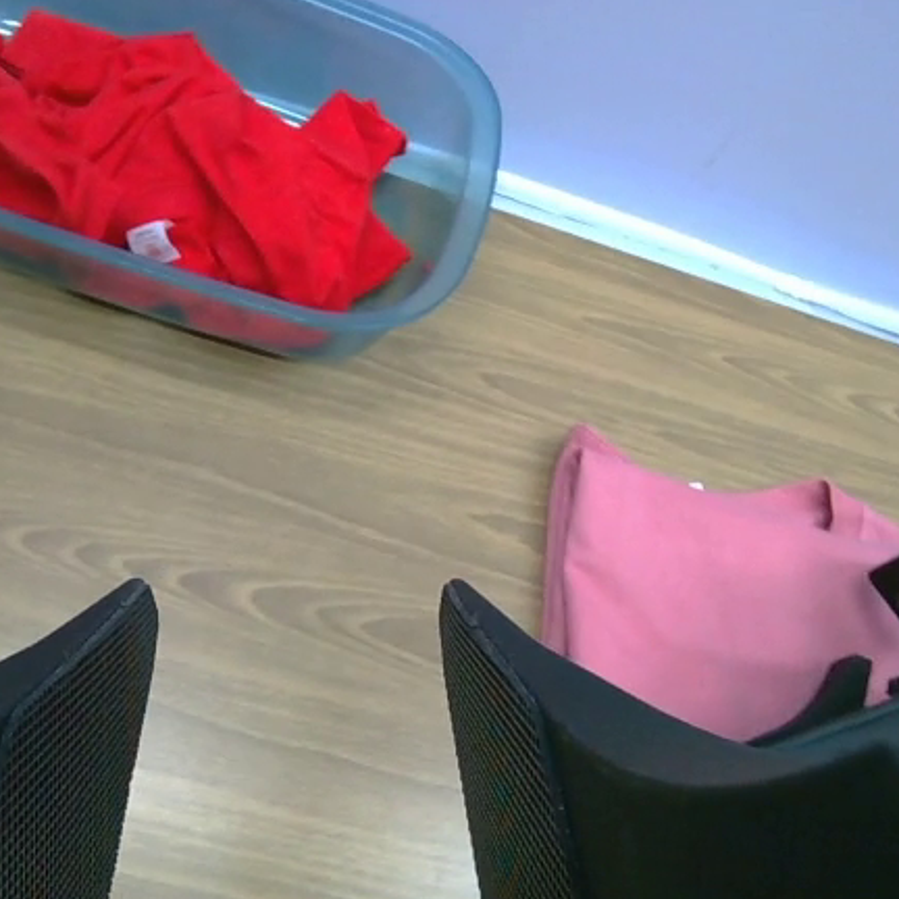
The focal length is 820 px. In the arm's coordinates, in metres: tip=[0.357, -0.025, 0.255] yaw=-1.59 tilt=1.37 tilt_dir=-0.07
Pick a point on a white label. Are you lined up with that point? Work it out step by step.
White label: pixel (148, 240)
Going straight down, the gripper lands at: (203, 791)
Gap right in the image ≈ -0.049 m
Gap up in the image ≈ 0.271 m
Image right, in the arm's axes = (cos(yaw), sin(yaw)) = (cos(-1.59), sin(-1.59)) = (-0.019, -1.000)
Image up, in the arm's axes = (-sin(yaw), cos(yaw)) = (1.000, -0.019)
Move = gap right × image right + gap up × image up = -0.049 × (-0.019, -1.000) + 0.271 × (1.000, -0.019) = (0.272, 0.044) m
Target = tip + move = (0.357, -0.025) + (0.272, 0.044) = (0.629, 0.019) m
Distance to move = √(0.272² + 0.044²) = 0.276 m
Lined up (within 0.02 m)? 0.276 ≥ 0.02, so no
